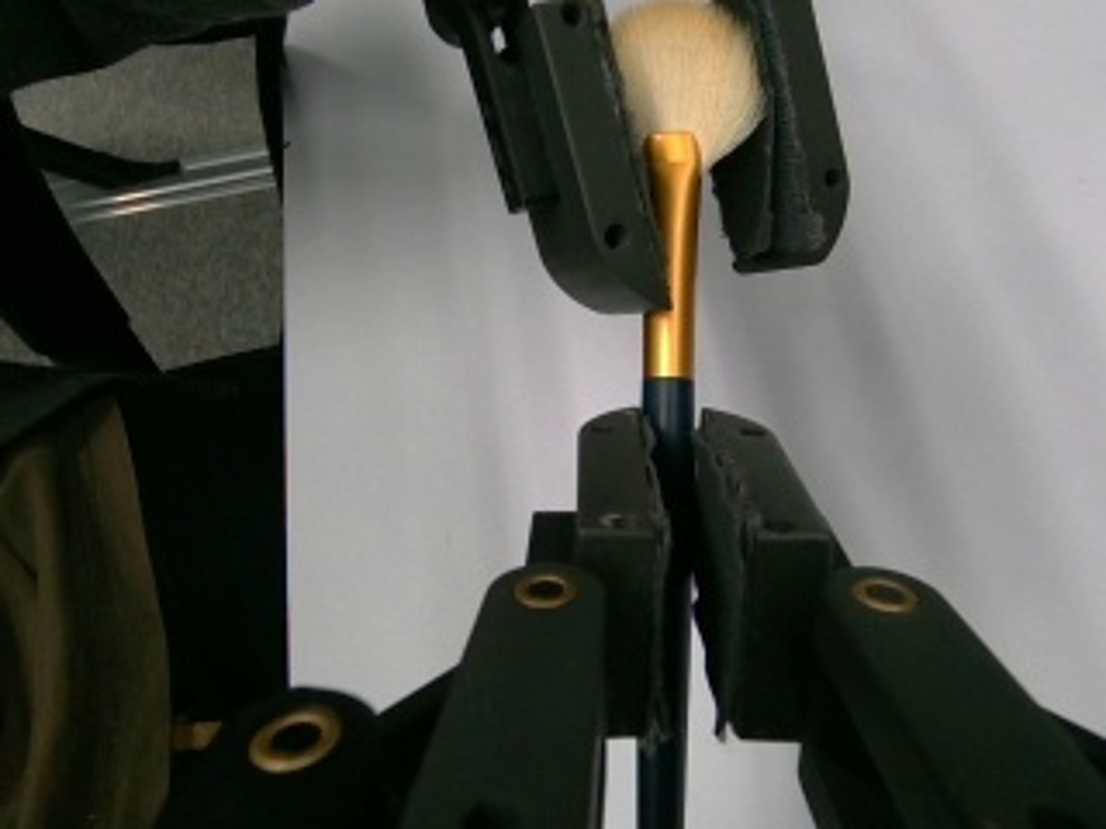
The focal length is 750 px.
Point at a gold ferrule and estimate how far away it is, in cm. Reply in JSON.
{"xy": [672, 153], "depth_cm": 8.6}
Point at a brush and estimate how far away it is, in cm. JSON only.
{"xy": [682, 43], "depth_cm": 8.8}
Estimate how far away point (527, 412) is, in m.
0.224
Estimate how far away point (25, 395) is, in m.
0.331
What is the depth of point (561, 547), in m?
0.083
